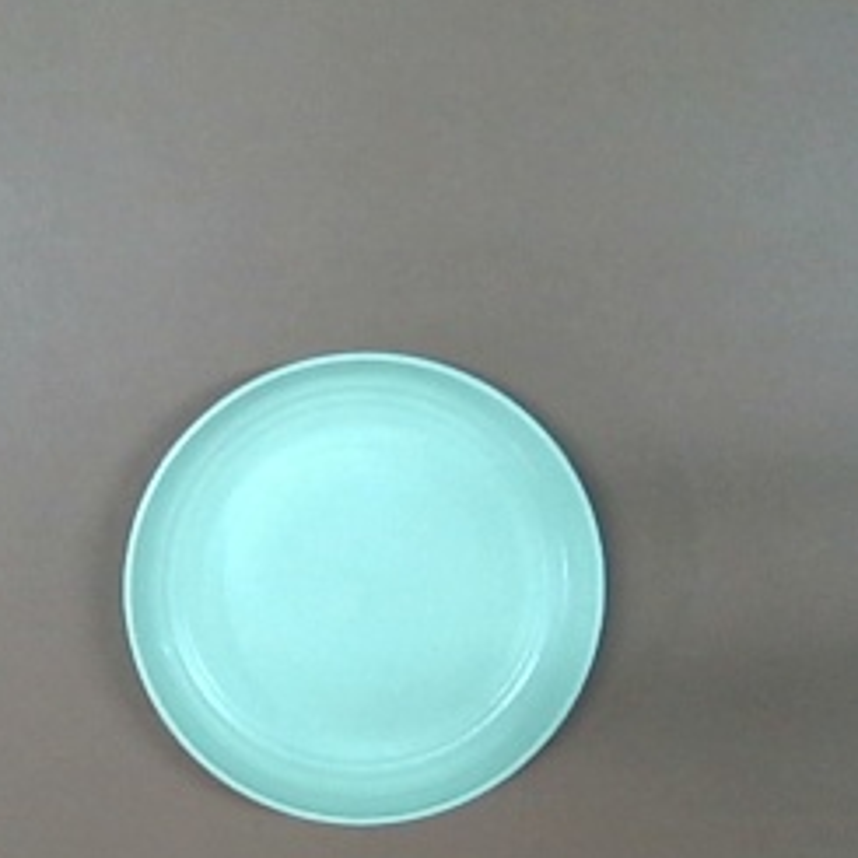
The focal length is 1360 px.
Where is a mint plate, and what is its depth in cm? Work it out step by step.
Pixel: (362, 593)
Endpoints: (124, 590), (607, 590)
Size in the image = 607 - 124 = 483 px
Real size ≈ 20.2 cm
Distance = focal length × real size / size in the image = 1360 × 20.2 / 483 = 56.9 cm
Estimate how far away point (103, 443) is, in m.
0.586
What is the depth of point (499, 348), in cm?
57.2
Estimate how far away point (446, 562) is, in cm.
58.3
